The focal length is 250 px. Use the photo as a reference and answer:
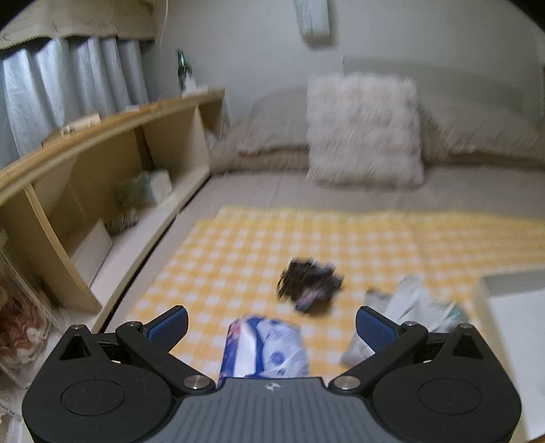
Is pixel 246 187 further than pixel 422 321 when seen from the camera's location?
Yes

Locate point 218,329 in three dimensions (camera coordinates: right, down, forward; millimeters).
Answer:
(-77, 117, 350)

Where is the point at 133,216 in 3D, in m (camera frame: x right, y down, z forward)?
(-0.362, -0.083, 0.591)

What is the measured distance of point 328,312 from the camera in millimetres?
366

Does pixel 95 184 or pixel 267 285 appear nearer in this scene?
pixel 267 285

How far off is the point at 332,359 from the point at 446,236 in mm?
374

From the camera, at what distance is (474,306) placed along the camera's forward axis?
29.9cm

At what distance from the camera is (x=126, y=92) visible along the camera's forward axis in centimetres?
73.1

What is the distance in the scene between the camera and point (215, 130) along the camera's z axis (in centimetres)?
107.3

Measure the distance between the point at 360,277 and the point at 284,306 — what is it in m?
0.143

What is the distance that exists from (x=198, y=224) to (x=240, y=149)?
350mm

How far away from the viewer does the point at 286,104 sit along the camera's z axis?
0.807 metres

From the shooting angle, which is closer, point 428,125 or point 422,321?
point 422,321

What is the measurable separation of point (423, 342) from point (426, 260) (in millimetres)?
411

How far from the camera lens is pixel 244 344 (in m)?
0.264

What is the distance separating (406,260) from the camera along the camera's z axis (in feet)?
1.403

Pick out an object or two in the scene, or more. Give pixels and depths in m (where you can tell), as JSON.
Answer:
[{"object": "fluffy white cushion", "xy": [362, 129], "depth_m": 0.624}, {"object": "low wooden shelf", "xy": [112, 163], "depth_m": 0.671}, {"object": "white tray", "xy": [504, 306]}, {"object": "yellow checked cloth", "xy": [306, 245], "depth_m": 0.504}, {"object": "white crumpled plastic bag", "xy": [405, 306], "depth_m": 0.299}, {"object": "blue-and-white soft packet", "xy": [267, 347], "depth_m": 0.261}]

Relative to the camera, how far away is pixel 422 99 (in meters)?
0.799
